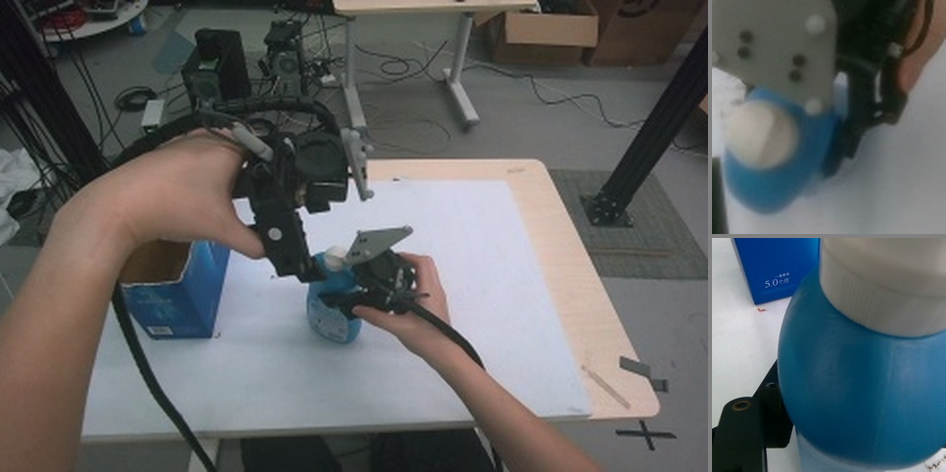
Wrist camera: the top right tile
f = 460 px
Depth estimate for the white cap at (x=760, y=135), please. Use a full sentence.
Answer: Along the camera's viewing axis, the white cap at (x=760, y=135) is 21.8 cm out.
Depth estimate for the surface at (x=815, y=62), please. Use a full sentence.
Answer: Along the camera's viewing axis, the surface at (x=815, y=62) is 16.8 cm out.
Depth estimate for the surface at (x=800, y=82), please. Use a full sentence.
Answer: Along the camera's viewing axis, the surface at (x=800, y=82) is 17.3 cm out.
